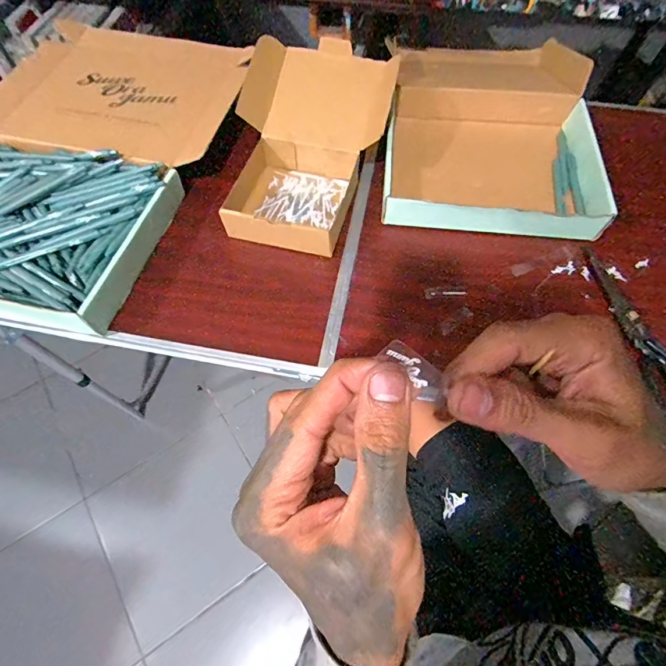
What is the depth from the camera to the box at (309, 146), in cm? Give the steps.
Opposite edges: (329, 38), (282, 249)
True size parallel to the image plane ≈ 31.3 cm
Size in pixels = √((329 − 282)² + (249 − 38)²) = 216 px
Focal length ≈ 390 px
Depth = focal length × true size / size in pixels = 390 × 31.3 / 216 = 56.5 cm
